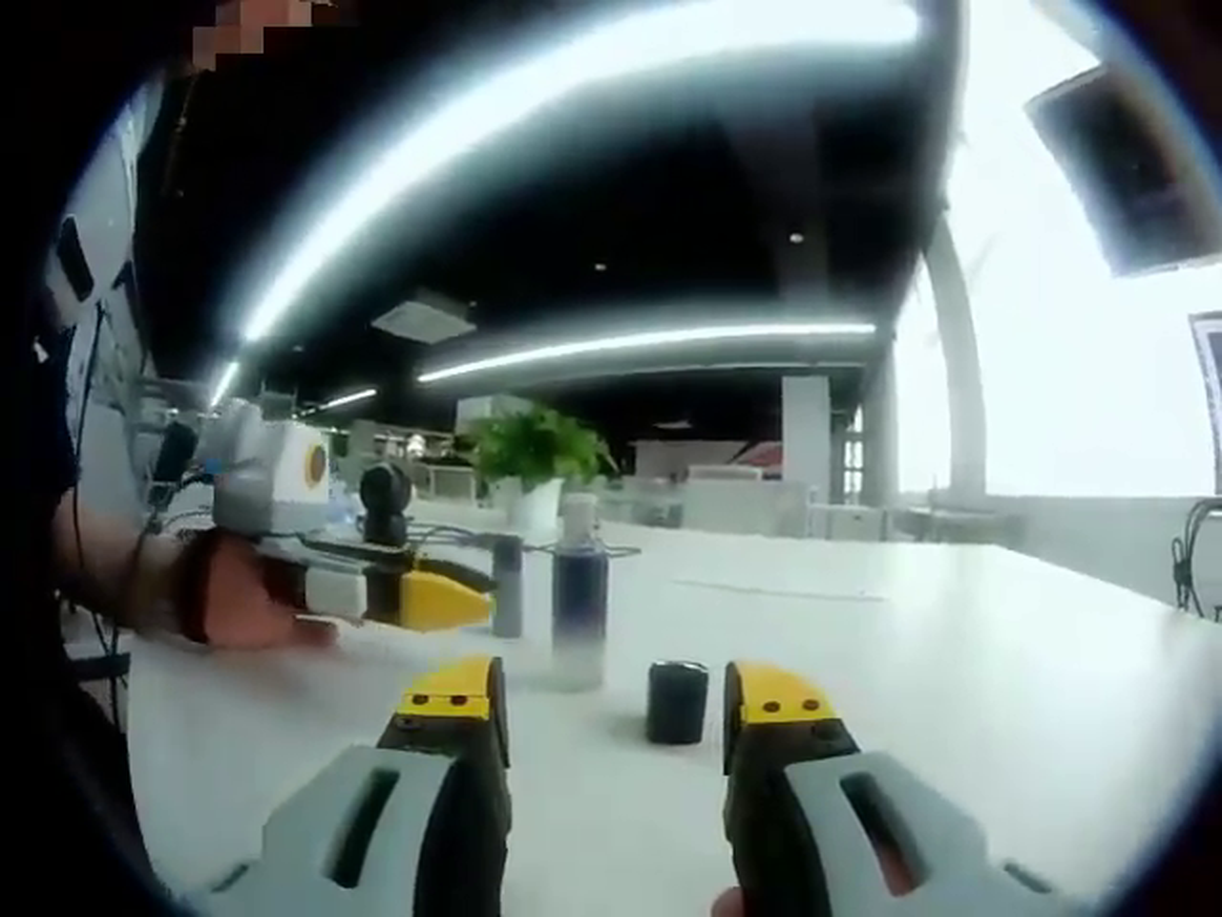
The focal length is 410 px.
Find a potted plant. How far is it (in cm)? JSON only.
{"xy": [531, 449], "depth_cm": 91.2}
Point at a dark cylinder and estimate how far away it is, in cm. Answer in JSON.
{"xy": [676, 682], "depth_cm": 17.3}
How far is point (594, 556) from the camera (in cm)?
22.9
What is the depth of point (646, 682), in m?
0.24
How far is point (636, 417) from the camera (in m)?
4.84
